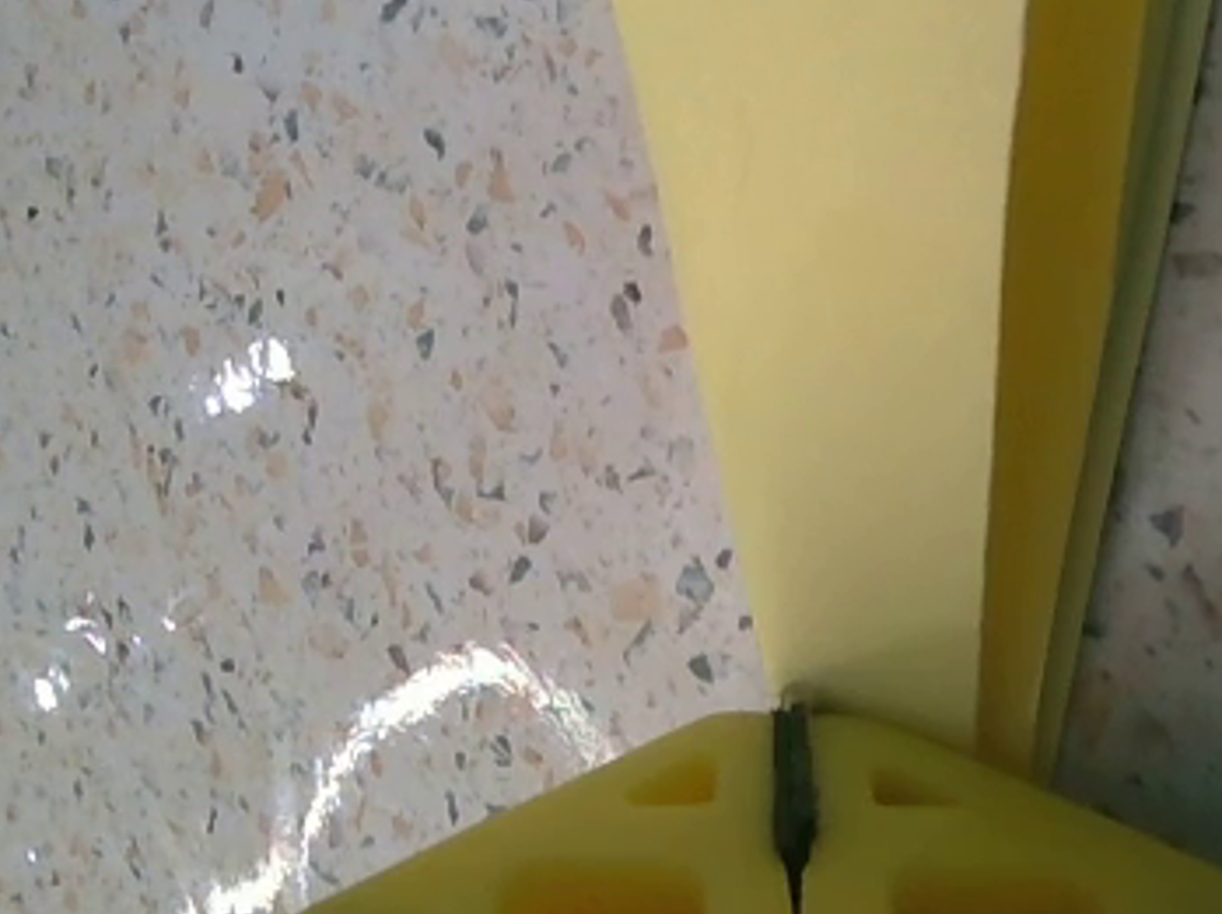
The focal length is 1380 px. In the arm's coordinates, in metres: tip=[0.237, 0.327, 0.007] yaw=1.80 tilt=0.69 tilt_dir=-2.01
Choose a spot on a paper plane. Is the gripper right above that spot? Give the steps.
Paper plane: at (849, 64)
Spot straight below the gripper: (828, 779)
Error right in the picture ~ 0.005 m
Error up in the picture ~ 0.049 m
Picture right, in the arm's axes = (cos(yaw), sin(yaw)) = (cos(1.80), sin(1.80)) = (-0.227, 0.974)
Picture up, in the arm's axes = (-sin(yaw), cos(yaw)) = (-0.974, -0.227)
Move = error right * picture right + error up * picture up = 0.005 * (-0.227, 0.974) + 0.049 * (-0.974, -0.227) = (-0.049, -0.006) m
Target = tip + move = (0.237, 0.327) + (-0.049, -0.006) = (0.188, 0.321) m
Distance to move = sqrt((-0.049)**2 + (-0.006)**2) = 0.049 m
Lined up (within 0.02 m)? 0.049 >= 0.02, so no
